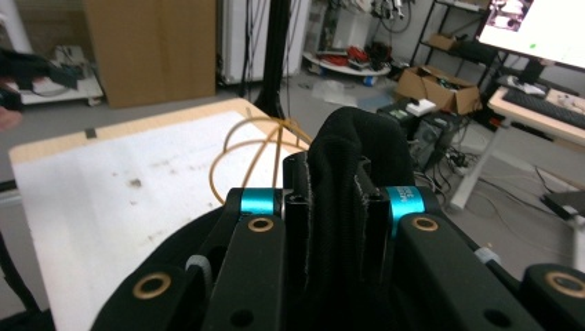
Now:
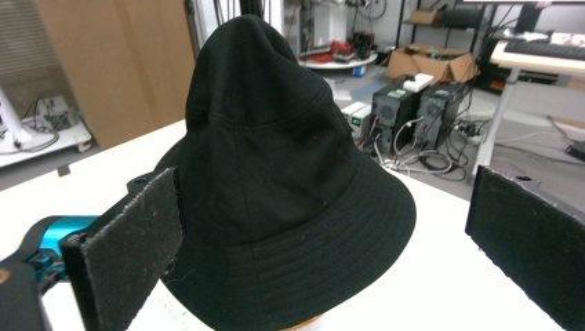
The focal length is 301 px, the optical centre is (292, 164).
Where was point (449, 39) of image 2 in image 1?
[461, 68]
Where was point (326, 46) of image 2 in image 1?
[343, 49]
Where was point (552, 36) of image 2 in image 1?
[549, 92]
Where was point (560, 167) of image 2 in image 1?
[532, 212]
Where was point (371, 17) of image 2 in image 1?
[393, 30]
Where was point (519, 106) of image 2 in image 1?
[507, 149]
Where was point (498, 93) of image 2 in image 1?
[493, 131]
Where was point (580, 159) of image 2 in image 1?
[550, 208]
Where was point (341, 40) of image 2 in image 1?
[359, 47]
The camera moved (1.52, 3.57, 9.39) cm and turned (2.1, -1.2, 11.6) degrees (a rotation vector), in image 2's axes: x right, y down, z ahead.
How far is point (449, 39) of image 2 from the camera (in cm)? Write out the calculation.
Match in image 1: (461, 68)
Lens distortion: small
Corrected for the turn = (461, 68) rotated by (-2.1, 1.2, -11.6) degrees = (445, 47)
Parallax in y = 47 - 39 = 8 px, too small to triangulate
Depth ≈ 287.6 cm
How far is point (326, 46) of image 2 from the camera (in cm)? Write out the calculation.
Match in image 1: (343, 49)
Lens distortion: small
Corrected for the turn = (343, 49) rotated by (-2.1, 1.2, -11.6) degrees = (326, 53)
Parallax in y = 53 - 46 = 7 px, too small to triangulate
Depth ≈ 307.3 cm
